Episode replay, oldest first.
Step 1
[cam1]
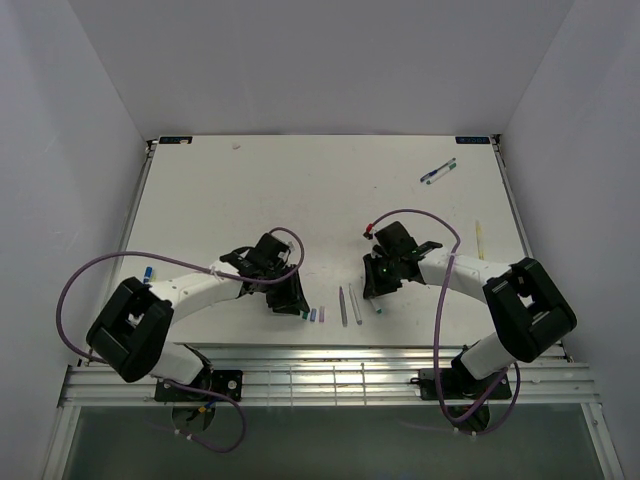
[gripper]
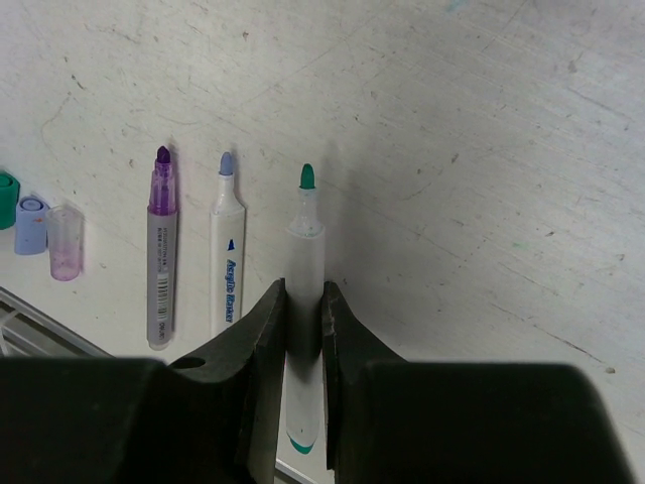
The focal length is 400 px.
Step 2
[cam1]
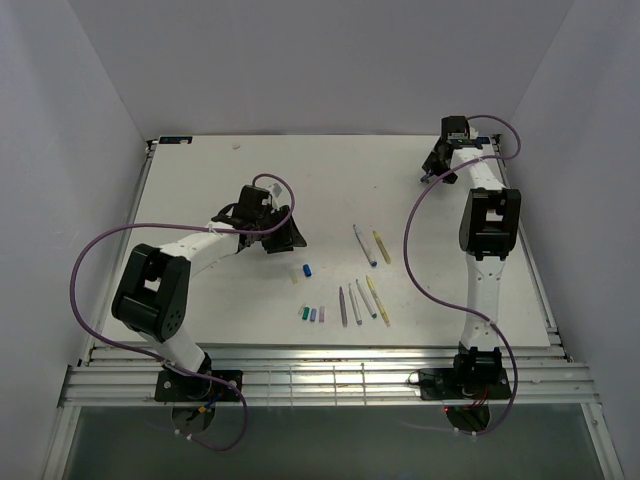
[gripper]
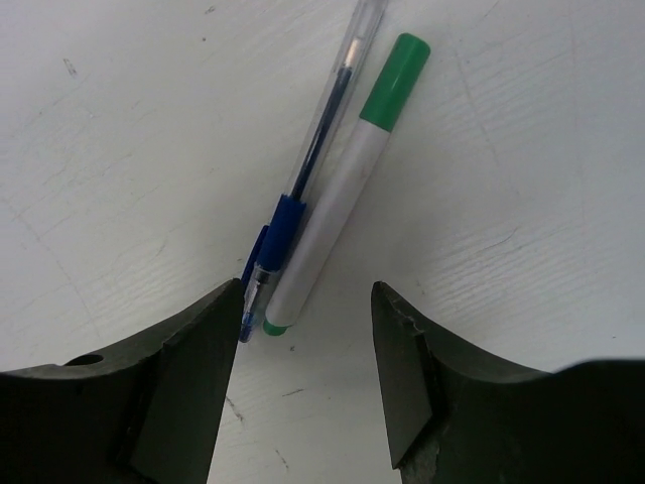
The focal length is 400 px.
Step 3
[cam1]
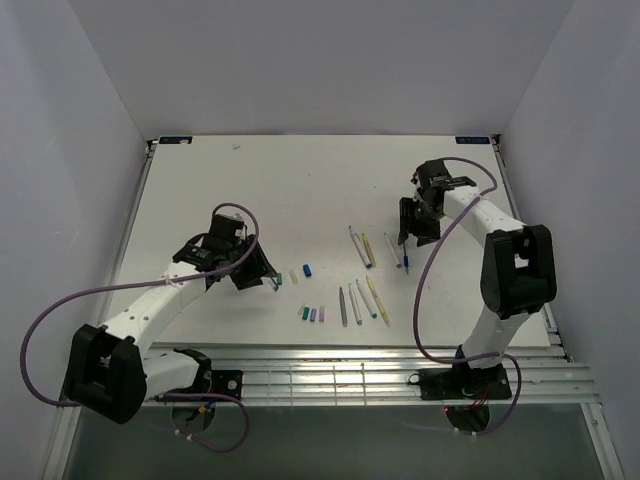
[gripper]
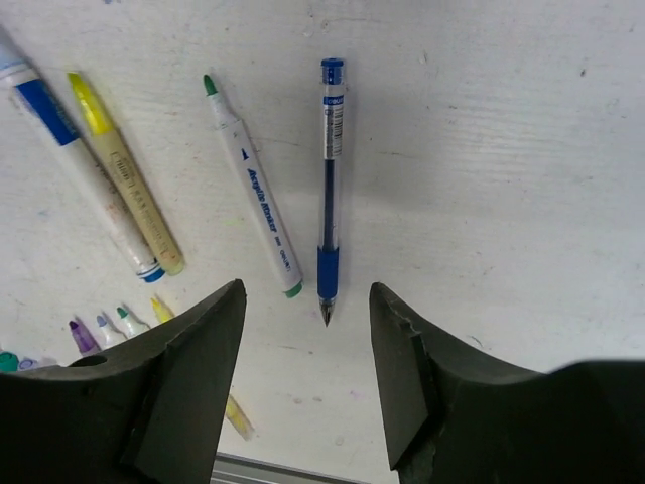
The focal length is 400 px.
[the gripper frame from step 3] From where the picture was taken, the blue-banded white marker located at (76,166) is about eighteen centimetres away.
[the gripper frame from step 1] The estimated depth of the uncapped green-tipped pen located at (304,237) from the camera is thirteen centimetres.
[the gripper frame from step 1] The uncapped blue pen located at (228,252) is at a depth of fifteen centimetres.
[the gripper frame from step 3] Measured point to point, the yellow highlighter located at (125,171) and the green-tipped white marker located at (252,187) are six centimetres apart.
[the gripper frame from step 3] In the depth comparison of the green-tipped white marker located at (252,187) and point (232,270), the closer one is the green-tipped white marker located at (252,187).
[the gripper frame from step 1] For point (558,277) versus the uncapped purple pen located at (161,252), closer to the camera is point (558,277).
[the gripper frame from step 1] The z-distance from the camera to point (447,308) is fourteen centimetres.
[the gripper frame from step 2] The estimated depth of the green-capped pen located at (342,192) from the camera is fifteen centimetres.
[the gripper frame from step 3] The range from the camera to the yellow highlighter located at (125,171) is nineteen centimetres.
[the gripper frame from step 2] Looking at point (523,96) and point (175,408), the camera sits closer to point (175,408).
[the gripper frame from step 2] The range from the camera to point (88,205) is seventeen centimetres.
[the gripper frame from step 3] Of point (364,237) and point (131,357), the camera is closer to point (131,357).
